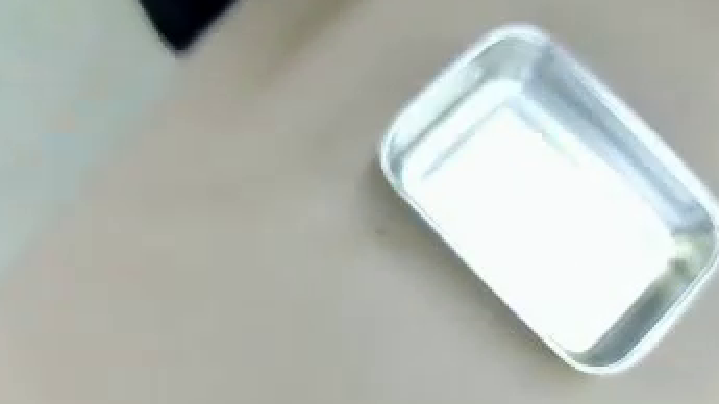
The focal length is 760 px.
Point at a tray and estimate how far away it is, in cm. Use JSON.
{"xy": [555, 192], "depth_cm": 46.6}
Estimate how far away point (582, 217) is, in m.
0.47
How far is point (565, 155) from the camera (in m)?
0.47
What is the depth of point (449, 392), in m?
0.45
